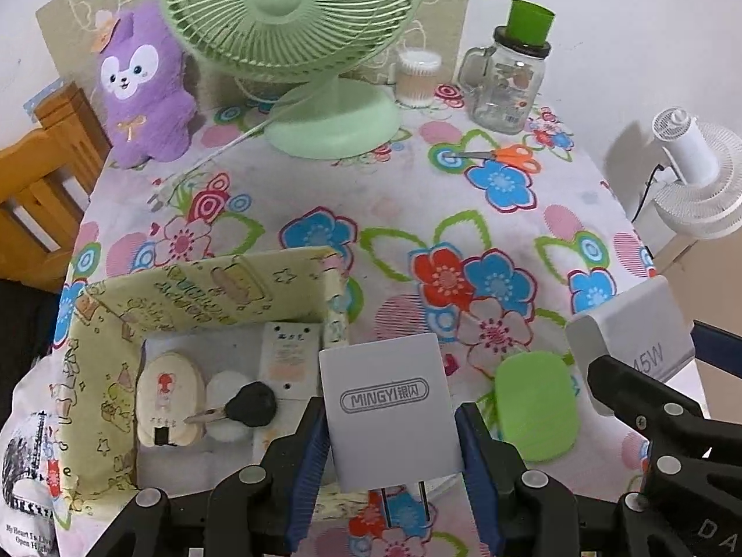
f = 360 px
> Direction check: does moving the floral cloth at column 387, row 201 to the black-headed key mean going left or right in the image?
Left.
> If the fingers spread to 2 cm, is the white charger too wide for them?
Yep.
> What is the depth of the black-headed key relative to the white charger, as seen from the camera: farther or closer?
Farther.
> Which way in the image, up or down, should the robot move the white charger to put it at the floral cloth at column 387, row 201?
Up.
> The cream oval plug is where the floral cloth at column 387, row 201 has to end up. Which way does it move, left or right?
Left.
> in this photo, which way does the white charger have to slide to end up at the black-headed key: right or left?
Left.
